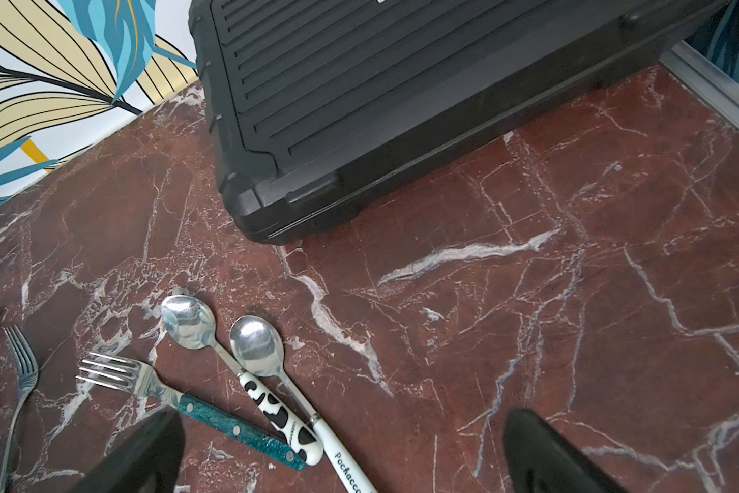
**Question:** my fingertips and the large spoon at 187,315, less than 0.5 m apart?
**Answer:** yes

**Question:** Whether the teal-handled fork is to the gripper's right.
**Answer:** no

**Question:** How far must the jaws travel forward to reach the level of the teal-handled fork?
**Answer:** 0.165 m

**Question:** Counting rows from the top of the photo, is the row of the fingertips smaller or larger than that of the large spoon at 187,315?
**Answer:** larger

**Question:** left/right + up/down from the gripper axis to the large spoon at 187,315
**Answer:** 0.129 m to the left / 0.098 m down

